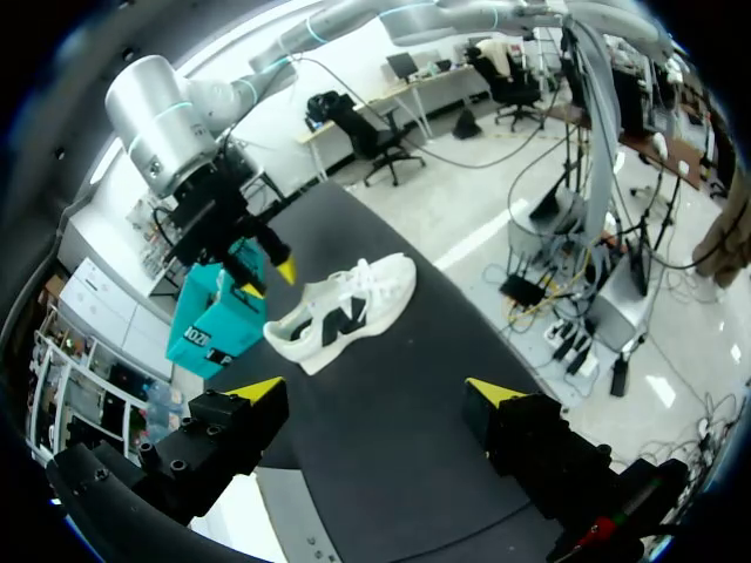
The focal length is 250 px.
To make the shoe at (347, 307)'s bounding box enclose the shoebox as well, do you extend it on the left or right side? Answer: left
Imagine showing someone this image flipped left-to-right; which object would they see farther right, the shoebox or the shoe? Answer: the shoebox
